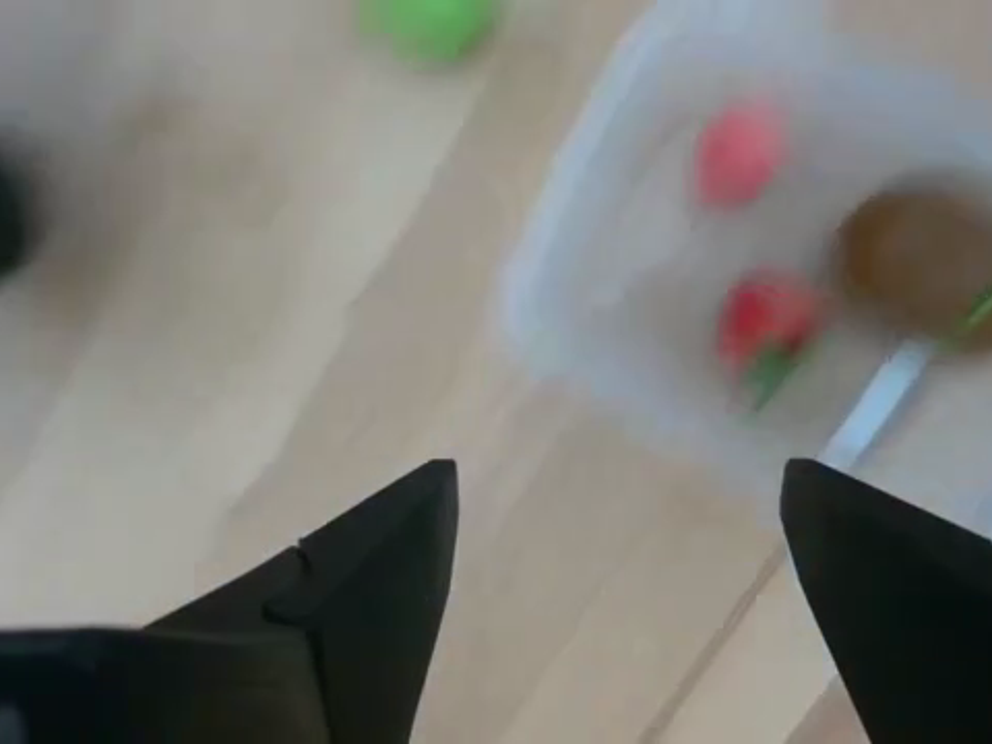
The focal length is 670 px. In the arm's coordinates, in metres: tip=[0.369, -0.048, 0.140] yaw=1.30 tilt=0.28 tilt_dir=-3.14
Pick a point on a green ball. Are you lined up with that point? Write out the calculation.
Green ball: pixel (437, 29)
Going straight down, the gripper lands at: (621, 397)
Error right in the image ≈ -0.063 m
Error up in the image ≈ 0.129 m
Image right, in the arm's axes = (cos(yaw), sin(yaw)) = (cos(1.30), sin(1.30)) = (0.267, 0.964)
Image up, in the arm's axes = (-sin(yaw), cos(yaw)) = (-0.964, 0.267)
Move = error right · image right + error up · image up = -0.063 · (0.267, 0.964) + 0.129 · (-0.964, 0.267) = (-0.141, -0.026) m
Target = tip + move = (0.369, -0.048) + (-0.141, -0.026) = (0.228, -0.074) m
Length of the move = √((-0.141)² + (-0.026)²) = 0.143 m
Lined up (within 0.02 m)? 0.143 ≥ 0.02, so no
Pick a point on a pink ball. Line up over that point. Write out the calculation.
Pink ball: pixel (738, 147)
Going straight down, the gripper lands at: (621, 397)
Error right in the image ≈ 0.039 m
Error up in the image ≈ 0.088 m
Image right, in the arm's axes = (cos(yaw), sin(yaw)) = (cos(1.30), sin(1.30)) = (0.267, 0.964)
Image up, in the arm's axes = (-sin(yaw), cos(yaw)) = (-0.964, 0.267)
Move = error right · image right + error up · image up = 0.039 · (0.267, 0.964) + 0.088 · (-0.964, 0.267) = (-0.074, 0.061) m
Target = tip + move = (0.369, -0.048) + (-0.074, 0.061) = (0.295, 0.013) m
Length of the move = √((-0.074)² + 0.061²) = 0.096 m
Lined up to begin with (within 0.02 m)? 0.096 ≥ 0.02, so no
